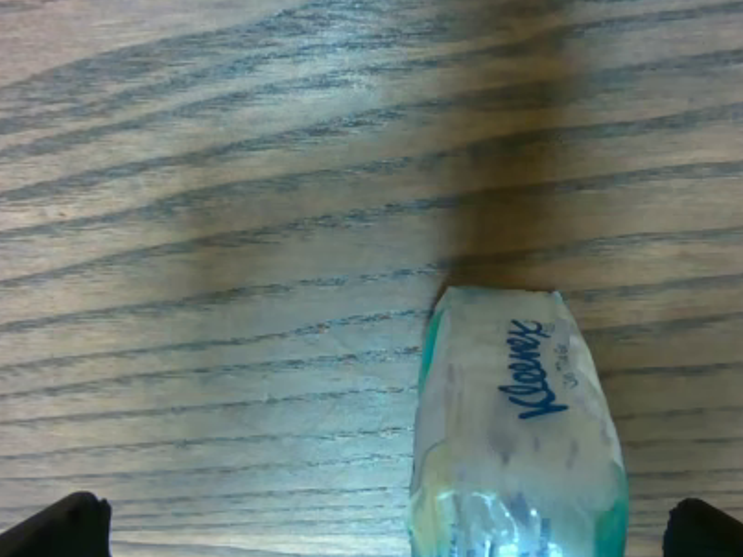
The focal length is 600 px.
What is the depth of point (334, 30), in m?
0.096
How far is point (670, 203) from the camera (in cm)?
10.5
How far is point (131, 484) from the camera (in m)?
0.143
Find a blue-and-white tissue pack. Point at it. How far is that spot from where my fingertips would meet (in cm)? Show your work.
Where the fingertips would meet: at (401, 528), depth ≈ 9.5 cm
Blue-and-white tissue pack: at (520, 485), depth ≈ 7.2 cm
Ahead = object depth − fingertip depth = 7.2 − 9.5 = -2.3 cm
Right of the fingertips ≈ 1.5 cm
Down from the fingertips ≈ -1.3 cm
Straight-line distance = √(ahead² + right² + down²) = √((-2.3)² + 1.5² + (-1.3)²) = 3.0 cm
